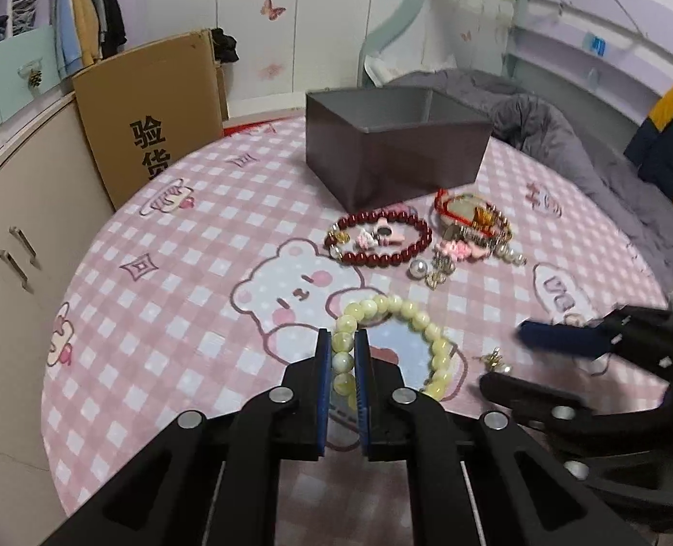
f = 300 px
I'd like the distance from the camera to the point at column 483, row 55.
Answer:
approx. 140.5 cm
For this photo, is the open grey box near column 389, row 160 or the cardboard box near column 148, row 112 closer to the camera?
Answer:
the open grey box
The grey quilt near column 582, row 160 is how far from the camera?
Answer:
approx. 61.0 cm
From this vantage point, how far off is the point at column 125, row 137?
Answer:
approx. 65.6 cm
